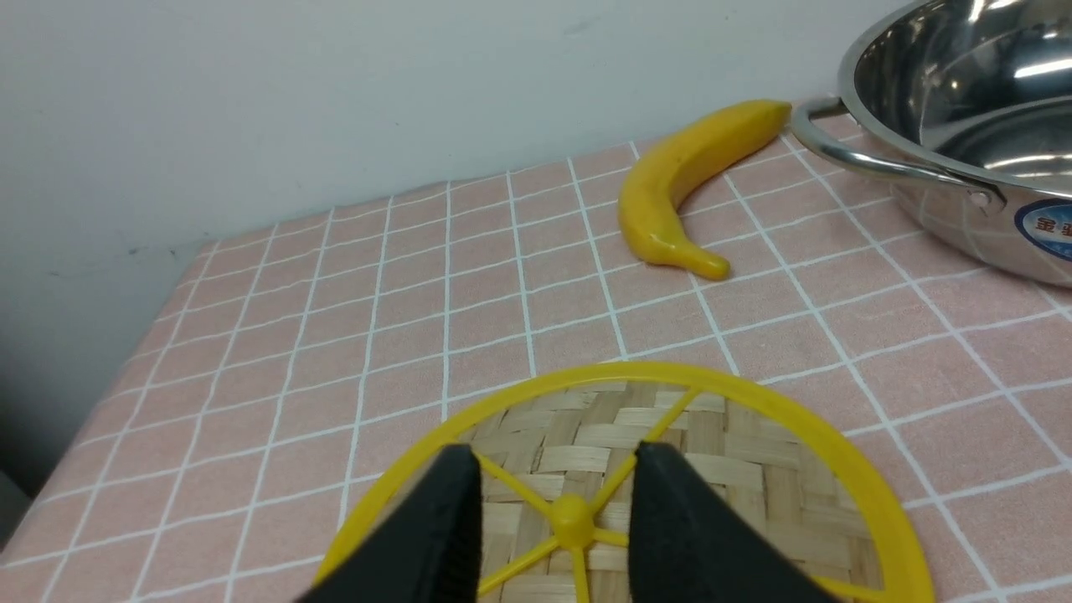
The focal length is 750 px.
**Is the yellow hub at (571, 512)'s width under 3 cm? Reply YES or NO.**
YES

